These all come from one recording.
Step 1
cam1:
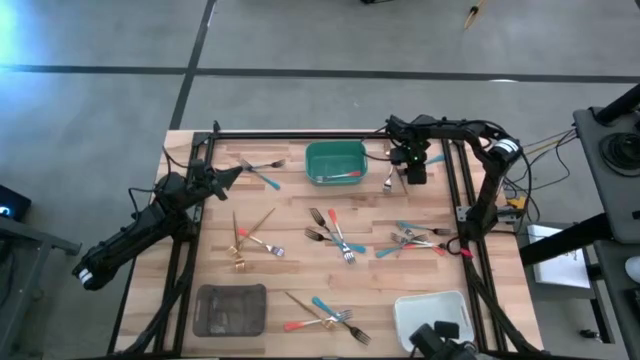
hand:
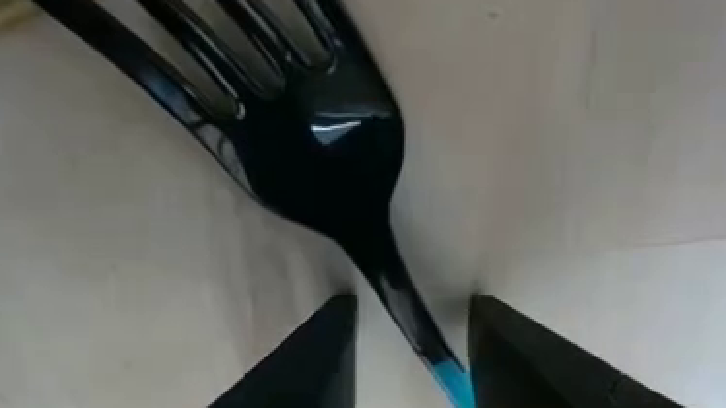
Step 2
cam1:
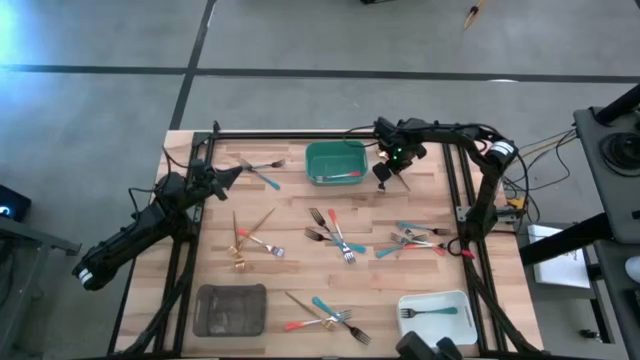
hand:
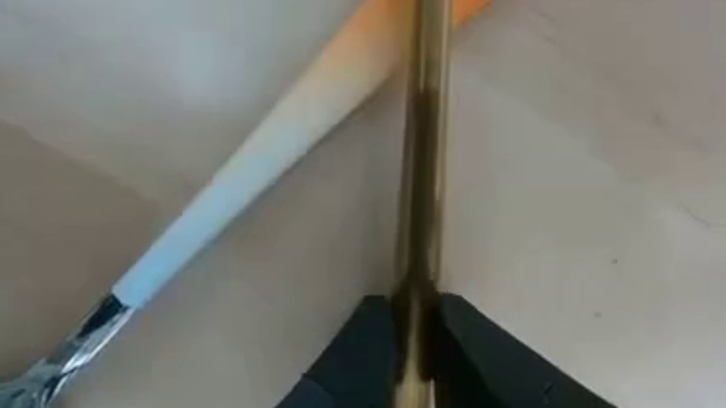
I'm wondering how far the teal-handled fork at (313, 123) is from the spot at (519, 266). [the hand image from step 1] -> 4.4 centimetres
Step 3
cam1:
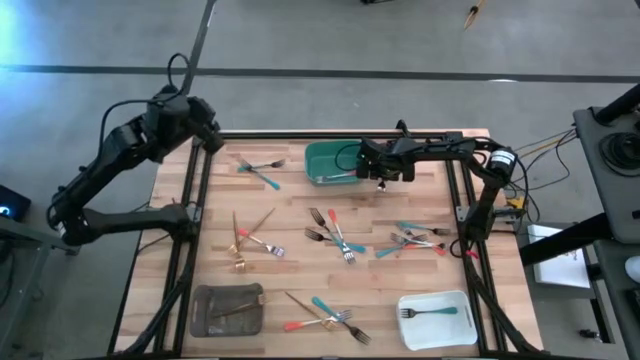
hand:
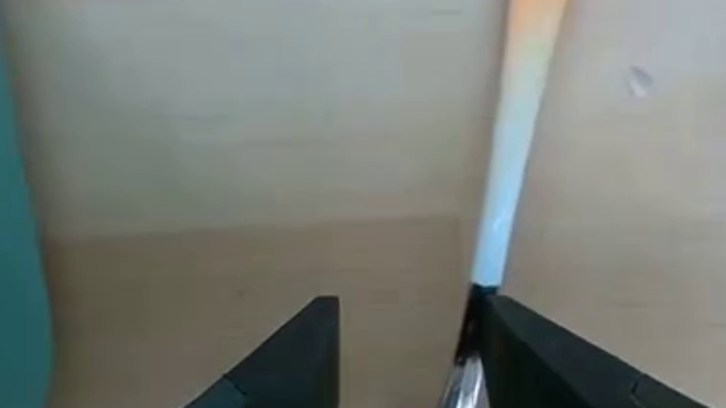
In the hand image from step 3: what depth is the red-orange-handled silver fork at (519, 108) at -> 11.8 centimetres
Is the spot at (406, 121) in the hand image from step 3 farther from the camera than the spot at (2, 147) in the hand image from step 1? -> yes
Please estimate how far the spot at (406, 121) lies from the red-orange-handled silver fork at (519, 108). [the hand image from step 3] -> 2.1 centimetres
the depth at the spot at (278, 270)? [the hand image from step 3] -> 12.2 centimetres
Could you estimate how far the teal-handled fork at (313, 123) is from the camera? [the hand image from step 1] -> 8.3 centimetres
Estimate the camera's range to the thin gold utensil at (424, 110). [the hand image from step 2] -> 10.3 centimetres
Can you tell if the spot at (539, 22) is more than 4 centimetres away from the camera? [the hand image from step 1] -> yes
